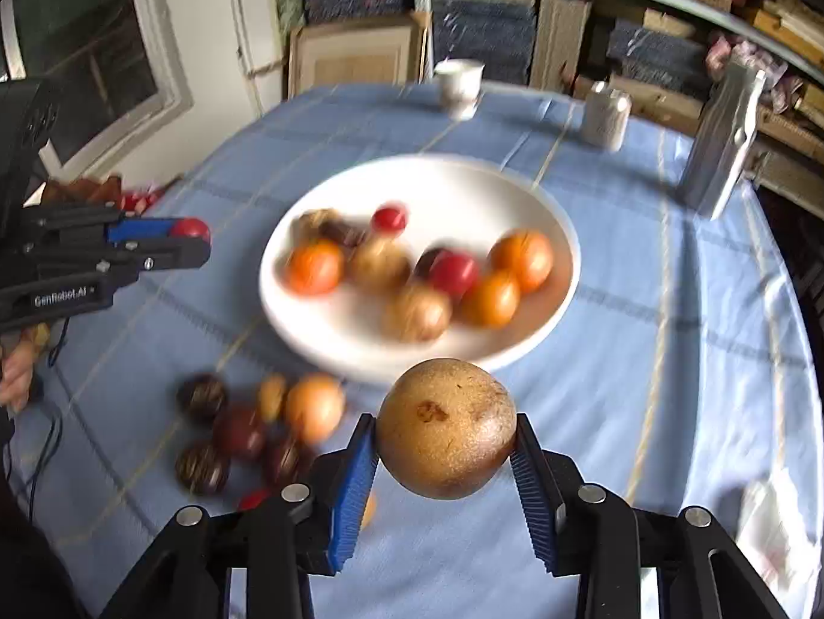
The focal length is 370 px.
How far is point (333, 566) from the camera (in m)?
0.061
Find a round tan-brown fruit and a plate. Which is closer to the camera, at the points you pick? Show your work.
Round tan-brown fruit: pixel (447, 436), depth ≈ 9.8 cm
Plate: pixel (444, 179), depth ≈ 35.9 cm
Compare the depths: 9.8 < 35.9
Closer to the camera: round tan-brown fruit
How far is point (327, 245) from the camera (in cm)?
27.2
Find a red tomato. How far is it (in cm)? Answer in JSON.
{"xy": [190, 229], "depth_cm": 16.4}
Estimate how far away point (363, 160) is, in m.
0.436
